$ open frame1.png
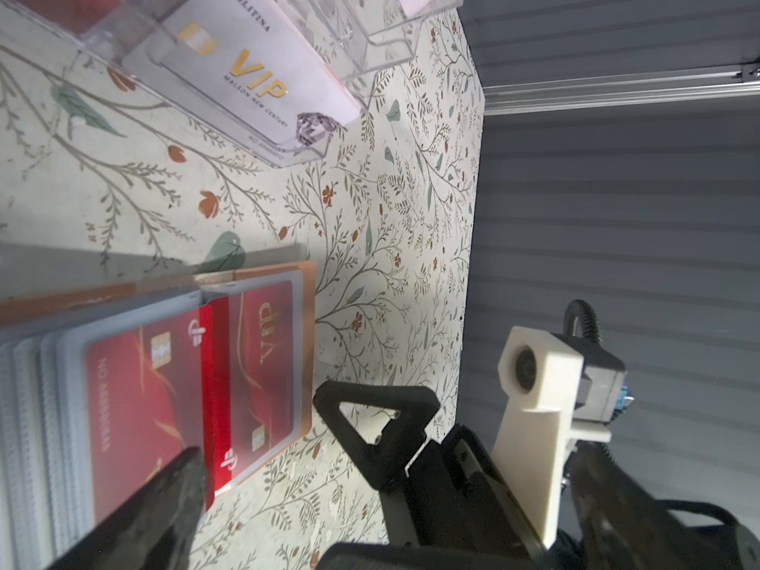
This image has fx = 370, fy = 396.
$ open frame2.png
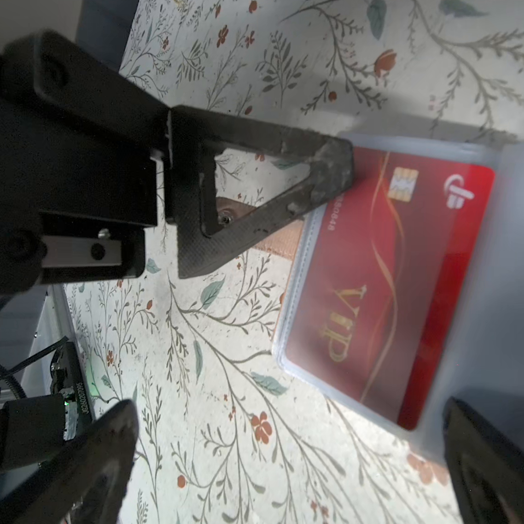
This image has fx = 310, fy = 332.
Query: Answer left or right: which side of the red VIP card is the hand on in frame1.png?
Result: right
